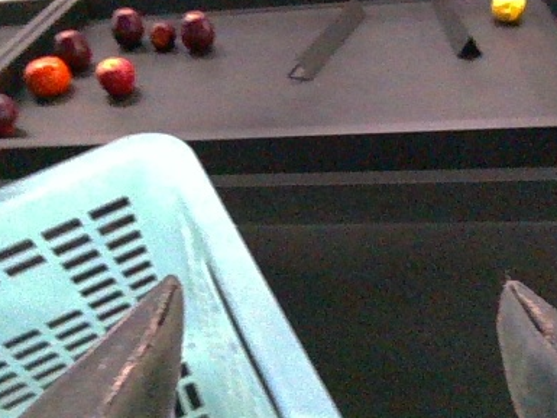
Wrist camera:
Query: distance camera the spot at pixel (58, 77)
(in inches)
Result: 44.3 inches from the camera.
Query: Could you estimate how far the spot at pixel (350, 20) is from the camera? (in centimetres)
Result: Somewhere near 125.2 centimetres.
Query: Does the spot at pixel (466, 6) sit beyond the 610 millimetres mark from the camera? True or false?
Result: true
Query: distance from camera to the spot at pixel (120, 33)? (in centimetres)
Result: The spot at pixel (120, 33) sits about 126.5 centimetres away.
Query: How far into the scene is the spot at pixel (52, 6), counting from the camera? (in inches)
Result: About 53.3 inches from the camera.
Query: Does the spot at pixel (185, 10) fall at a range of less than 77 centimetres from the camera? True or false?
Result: false
